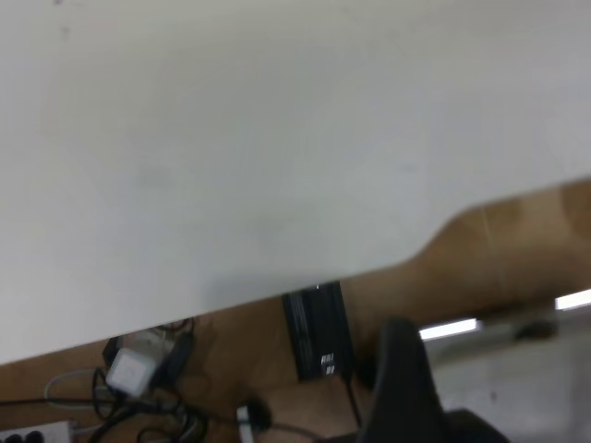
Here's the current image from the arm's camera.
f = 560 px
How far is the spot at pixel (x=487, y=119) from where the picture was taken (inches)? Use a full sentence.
Relative to the camera, the spot at pixel (x=487, y=119) sits at a depth of 15.3 in.
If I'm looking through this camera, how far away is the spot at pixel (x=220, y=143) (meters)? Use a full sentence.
The distance from the camera to the spot at pixel (x=220, y=143) is 0.386 m.
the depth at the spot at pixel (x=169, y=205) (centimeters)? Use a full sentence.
From where the picture was taken, the spot at pixel (x=169, y=205) is about 38.5 cm away.
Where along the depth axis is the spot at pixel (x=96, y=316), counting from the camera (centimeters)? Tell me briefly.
The depth of the spot at pixel (x=96, y=316) is 38.3 cm.
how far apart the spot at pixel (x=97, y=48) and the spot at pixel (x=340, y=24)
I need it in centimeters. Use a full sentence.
A straight line from the spot at pixel (x=97, y=48) to the spot at pixel (x=340, y=24) would be 16.5 cm long.
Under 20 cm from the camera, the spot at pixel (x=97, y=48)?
No
